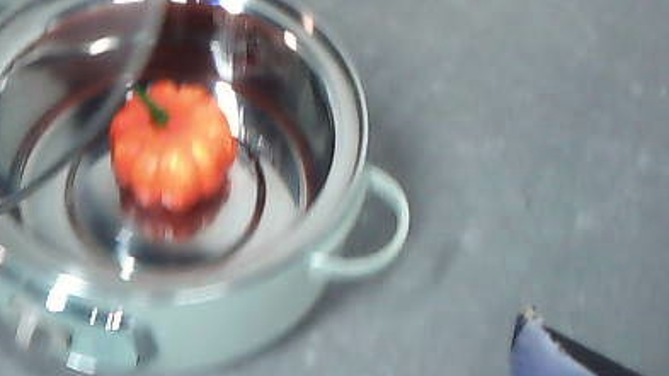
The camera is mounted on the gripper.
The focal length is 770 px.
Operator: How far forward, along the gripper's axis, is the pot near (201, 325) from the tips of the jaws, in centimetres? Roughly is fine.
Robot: 24cm
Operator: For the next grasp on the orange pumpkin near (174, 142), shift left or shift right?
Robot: left
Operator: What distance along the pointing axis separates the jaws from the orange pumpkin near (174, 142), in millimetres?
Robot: 316mm
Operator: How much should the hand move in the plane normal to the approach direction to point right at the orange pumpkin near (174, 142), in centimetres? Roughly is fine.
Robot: 4cm left; 7cm down
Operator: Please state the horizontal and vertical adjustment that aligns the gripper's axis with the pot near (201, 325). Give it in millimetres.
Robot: 23mm left; 143mm down
